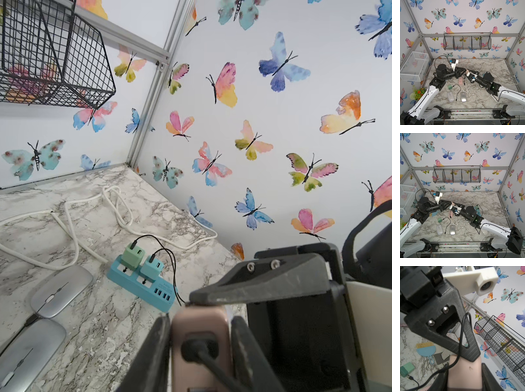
> How far do I shift left or right to line up with the teal power strip at <142, 284>, in cm? Count right as positive.
-12.0
> How far is the block at <199, 316> from the end of the gripper fingers, in cm?
1.2
> Along the gripper's pointing direction, would the teal power strip at <142, 284> lie beyond a 22 cm advance? Write 1 for yes and 0 for no.
1
